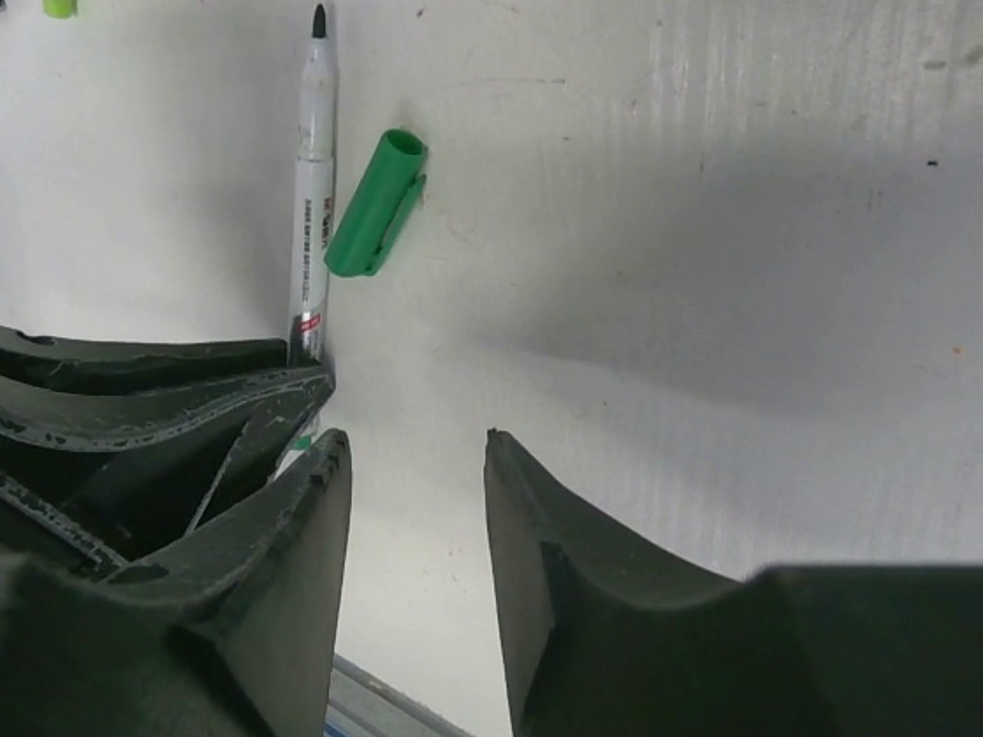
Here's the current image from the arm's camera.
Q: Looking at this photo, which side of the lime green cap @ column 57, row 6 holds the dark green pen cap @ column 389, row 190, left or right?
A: right
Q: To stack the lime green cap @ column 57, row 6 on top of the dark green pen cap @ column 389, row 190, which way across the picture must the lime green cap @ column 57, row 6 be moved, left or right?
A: right
